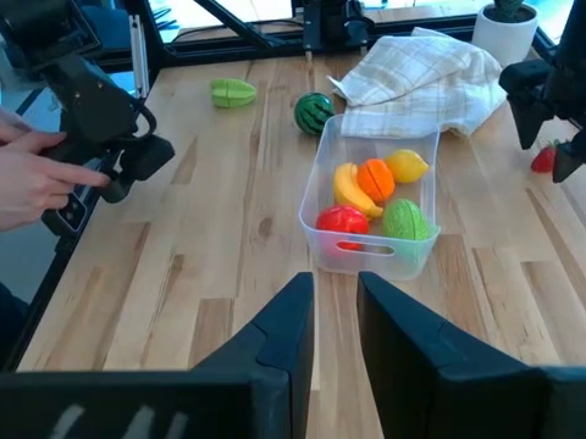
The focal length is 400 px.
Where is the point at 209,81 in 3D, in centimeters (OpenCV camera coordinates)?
(-15.8, -26.3, 75.3)

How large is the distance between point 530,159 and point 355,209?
269 millimetres

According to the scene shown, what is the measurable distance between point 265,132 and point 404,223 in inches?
11.97

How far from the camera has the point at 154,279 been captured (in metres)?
0.463

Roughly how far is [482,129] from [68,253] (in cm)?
59.3

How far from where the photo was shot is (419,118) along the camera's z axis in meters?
0.573

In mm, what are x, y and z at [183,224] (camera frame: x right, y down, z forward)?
(-141, 7, 517)

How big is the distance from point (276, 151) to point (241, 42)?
341 millimetres

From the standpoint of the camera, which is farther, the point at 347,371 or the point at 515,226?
the point at 515,226

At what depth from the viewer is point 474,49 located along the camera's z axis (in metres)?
0.609

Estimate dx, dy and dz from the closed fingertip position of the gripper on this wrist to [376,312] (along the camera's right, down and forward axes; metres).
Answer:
(0.005, 0.001, -0.025)

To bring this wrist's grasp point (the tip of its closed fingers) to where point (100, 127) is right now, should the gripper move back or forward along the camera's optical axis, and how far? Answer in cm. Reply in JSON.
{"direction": "forward", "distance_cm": 24.8}

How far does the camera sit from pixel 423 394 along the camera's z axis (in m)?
0.061

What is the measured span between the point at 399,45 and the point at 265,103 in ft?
0.793

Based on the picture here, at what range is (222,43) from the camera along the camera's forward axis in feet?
2.644

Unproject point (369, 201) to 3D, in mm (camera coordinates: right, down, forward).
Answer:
(90, -21, 464)

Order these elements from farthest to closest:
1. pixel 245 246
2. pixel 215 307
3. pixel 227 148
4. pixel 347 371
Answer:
pixel 227 148 > pixel 245 246 > pixel 215 307 > pixel 347 371

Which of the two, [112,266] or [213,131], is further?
[213,131]

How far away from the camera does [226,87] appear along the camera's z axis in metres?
0.664

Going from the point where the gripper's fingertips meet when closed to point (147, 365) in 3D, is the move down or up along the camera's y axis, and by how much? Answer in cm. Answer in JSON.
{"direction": "down", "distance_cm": 12.7}

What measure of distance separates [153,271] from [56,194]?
142 millimetres

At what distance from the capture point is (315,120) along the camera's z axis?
585 mm

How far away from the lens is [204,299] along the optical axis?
43.8 cm

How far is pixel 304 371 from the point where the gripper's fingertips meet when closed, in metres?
0.036

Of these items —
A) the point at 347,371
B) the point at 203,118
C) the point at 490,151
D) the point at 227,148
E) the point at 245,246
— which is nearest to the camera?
the point at 347,371

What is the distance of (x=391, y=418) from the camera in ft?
0.254

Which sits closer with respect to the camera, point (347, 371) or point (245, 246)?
point (347, 371)
